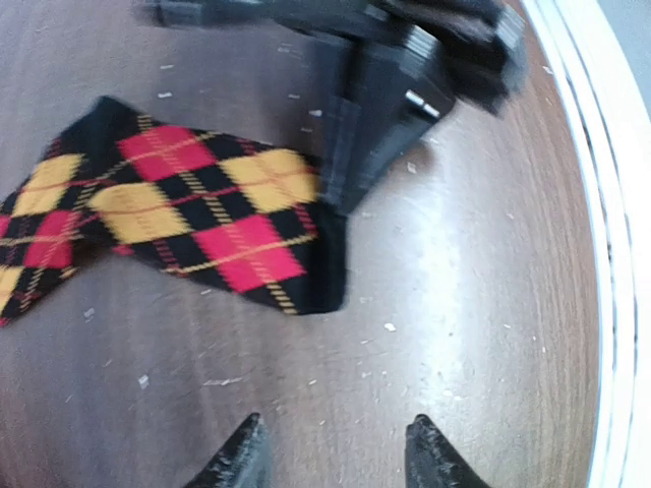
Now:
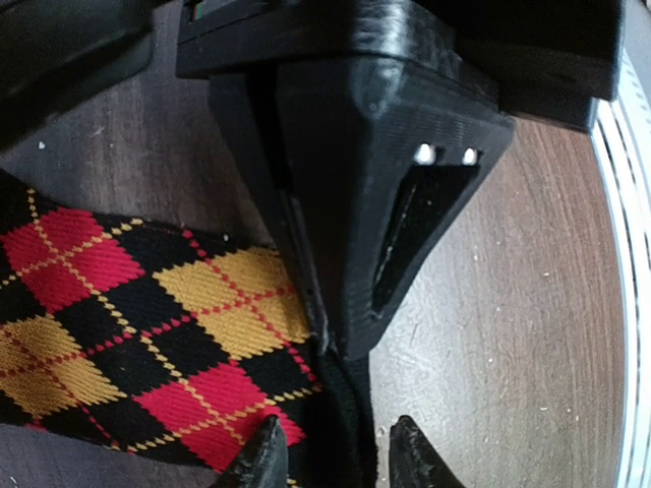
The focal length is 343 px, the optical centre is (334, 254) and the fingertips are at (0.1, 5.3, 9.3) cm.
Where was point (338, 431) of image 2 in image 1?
[326, 270]
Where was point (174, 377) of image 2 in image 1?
[219, 223]
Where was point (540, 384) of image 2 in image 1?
[503, 302]
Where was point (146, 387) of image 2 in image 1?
[200, 228]
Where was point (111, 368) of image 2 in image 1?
[180, 214]
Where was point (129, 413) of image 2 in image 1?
[185, 244]
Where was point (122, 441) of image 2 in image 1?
[174, 265]
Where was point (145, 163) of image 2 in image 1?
[233, 111]
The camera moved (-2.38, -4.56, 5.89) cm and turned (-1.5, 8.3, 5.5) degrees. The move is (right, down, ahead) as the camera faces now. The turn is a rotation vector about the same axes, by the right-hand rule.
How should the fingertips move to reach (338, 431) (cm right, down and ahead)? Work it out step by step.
Same point in image 1: (326, 270)
Lens distortion: too large to triangulate
Estimated depth ≈ 9.8 cm
Right of the camera ≈ 0.2 cm
Down from the camera ≈ 5.6 cm
Offset = (right, down, depth) − fingertips = (0.2, 5.6, 9.8) − (0.1, 5.3, 9.3) = (0.1, 0.3, 0.5) cm
Between the fingers? yes
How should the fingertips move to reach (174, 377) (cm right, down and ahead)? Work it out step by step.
Same point in image 1: (219, 223)
Lens distortion: too large to triangulate
Estimated depth ≈ 9.1 cm
Right of the camera ≈ -4.8 cm
Down from the camera ≈ 3.7 cm
Offset = (right, down, depth) − fingertips = (-4.8, 3.7, 9.1) − (0.1, 5.3, 9.3) = (-4.9, -1.6, -0.2) cm
Between the fingers? maybe
